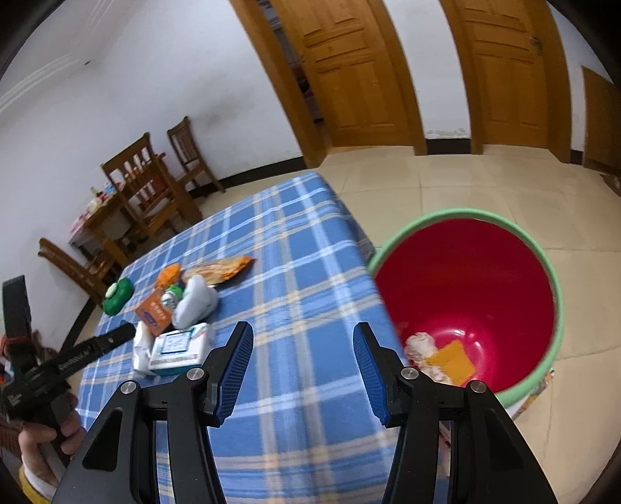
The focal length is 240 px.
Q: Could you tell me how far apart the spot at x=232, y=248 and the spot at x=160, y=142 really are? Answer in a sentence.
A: The spot at x=160, y=142 lies at a distance from the spot at x=232, y=248 of about 266 cm.
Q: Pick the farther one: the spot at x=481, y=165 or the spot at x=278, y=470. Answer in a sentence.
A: Between the spot at x=481, y=165 and the spot at x=278, y=470, the one lying at greater depth is the spot at x=481, y=165.
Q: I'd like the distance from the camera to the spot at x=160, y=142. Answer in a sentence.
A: The estimated depth of the spot at x=160, y=142 from the camera is 207 cm.
